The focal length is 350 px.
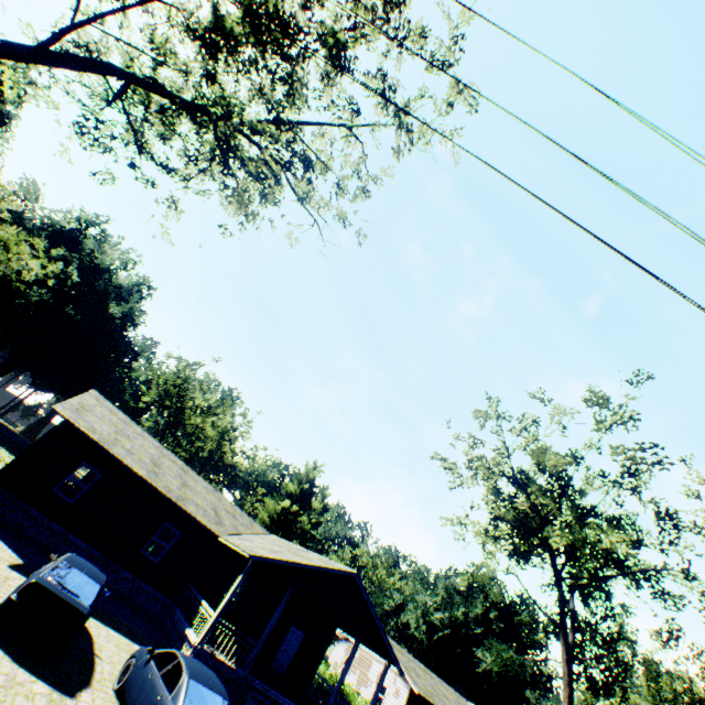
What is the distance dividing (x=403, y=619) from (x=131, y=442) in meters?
52.8

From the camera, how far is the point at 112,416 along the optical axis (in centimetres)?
2050

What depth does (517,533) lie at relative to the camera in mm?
22312

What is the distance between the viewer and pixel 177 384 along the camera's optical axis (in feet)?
172

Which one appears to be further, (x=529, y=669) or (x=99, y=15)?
(x=529, y=669)

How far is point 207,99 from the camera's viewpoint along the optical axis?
1254 cm

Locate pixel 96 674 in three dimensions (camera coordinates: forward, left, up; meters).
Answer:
(9.51, 6.91, -8.69)

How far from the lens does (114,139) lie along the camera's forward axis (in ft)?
45.0

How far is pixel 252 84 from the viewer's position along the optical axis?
13.5 meters

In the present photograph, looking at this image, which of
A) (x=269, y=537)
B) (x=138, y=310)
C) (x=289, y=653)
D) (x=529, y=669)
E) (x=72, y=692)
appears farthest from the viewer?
(x=138, y=310)

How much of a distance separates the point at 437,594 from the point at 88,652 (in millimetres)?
57522

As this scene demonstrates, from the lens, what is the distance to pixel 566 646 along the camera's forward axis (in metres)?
19.4

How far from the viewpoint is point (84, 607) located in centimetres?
907

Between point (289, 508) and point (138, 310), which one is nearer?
point (289, 508)

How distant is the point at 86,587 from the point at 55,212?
83294 millimetres

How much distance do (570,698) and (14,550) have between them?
87.9 feet

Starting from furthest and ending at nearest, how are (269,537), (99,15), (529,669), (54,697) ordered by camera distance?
1. (529,669)
2. (269,537)
3. (99,15)
4. (54,697)

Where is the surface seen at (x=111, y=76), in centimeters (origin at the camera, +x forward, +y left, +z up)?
(1149, 785, 900)

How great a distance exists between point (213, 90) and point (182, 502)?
1866 centimetres

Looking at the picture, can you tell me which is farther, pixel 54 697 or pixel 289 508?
pixel 289 508

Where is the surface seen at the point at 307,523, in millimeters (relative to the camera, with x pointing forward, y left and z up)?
(66188, 8377, -32163)

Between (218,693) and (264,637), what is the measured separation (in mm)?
8170

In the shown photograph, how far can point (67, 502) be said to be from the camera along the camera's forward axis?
16266 millimetres
